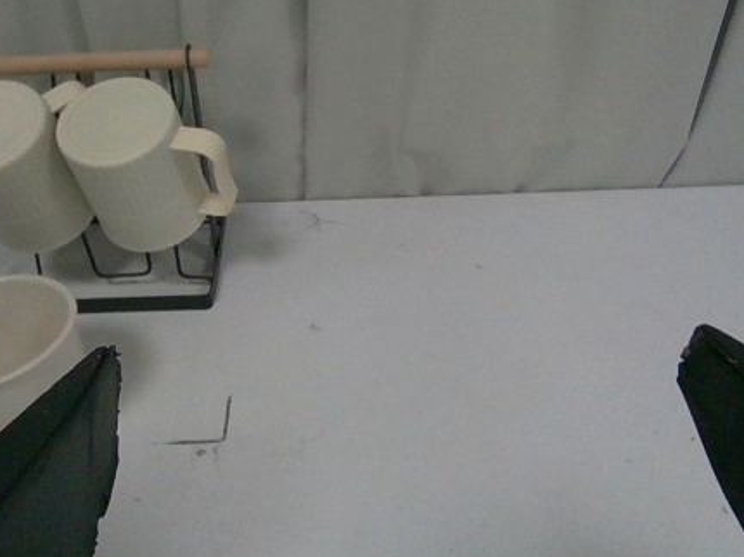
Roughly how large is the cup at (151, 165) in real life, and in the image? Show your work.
Actual size ≈ 11.7 cm
Edge pixels: (107, 82), (189, 234)
Apparent size = √((189 − 107)² + (234 − 82)²) = 173 px
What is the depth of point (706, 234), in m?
0.588
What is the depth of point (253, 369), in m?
0.458
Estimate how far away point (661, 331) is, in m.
0.486
